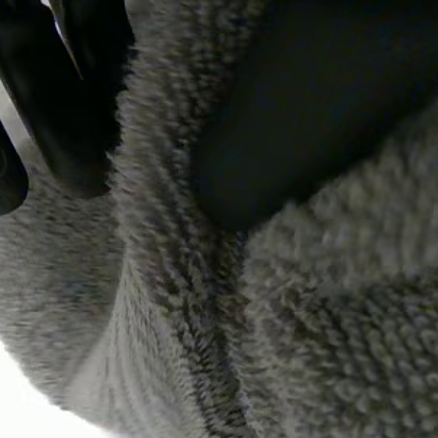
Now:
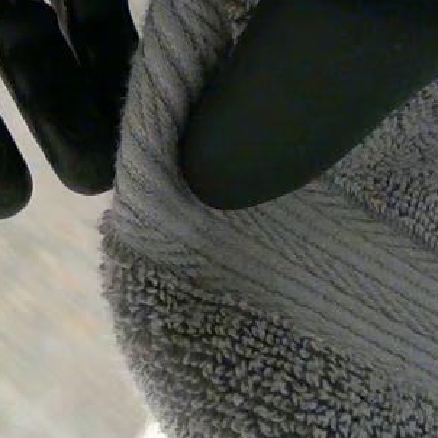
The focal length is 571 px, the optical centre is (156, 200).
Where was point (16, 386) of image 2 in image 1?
out of view
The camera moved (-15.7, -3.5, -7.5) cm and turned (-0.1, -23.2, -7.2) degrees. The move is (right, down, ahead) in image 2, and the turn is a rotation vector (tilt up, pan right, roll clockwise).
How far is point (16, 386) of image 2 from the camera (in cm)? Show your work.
Same point in image 1: out of view, so can't triangulate
Depth by eye ≈ 66.2 cm
